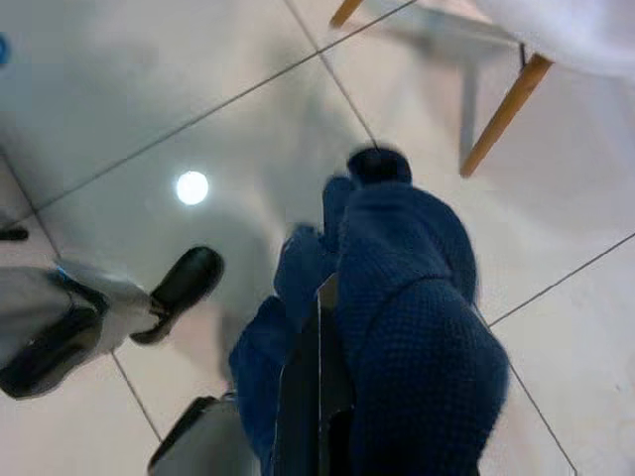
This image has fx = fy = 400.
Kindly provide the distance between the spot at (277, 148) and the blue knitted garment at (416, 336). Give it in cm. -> 65.6 centimeters
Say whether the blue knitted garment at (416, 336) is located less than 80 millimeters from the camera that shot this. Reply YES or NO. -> YES
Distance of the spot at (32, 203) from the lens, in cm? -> 67.8 centimeters
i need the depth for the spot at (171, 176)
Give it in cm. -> 68.3 centimeters
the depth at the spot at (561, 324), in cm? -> 71.1 centimeters
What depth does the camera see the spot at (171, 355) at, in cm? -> 65.6 centimeters
